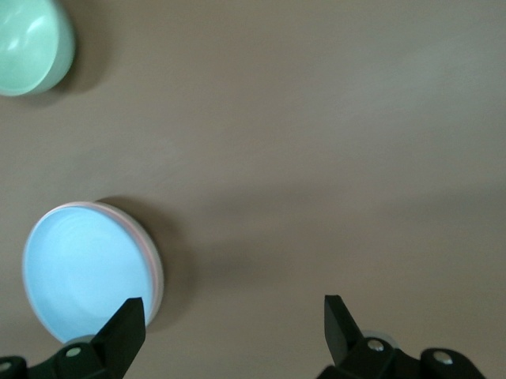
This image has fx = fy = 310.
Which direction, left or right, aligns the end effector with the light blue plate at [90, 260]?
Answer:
Left.
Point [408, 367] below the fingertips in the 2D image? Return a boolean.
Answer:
True.
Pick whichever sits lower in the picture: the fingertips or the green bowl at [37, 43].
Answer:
The fingertips.
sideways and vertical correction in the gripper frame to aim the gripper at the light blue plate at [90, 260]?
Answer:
20.1 centimeters to the left, 5.8 centimeters down.
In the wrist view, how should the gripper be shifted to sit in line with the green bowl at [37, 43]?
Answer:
26.9 centimeters to the left, 22.4 centimeters up.
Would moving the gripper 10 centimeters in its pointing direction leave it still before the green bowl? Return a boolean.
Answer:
True
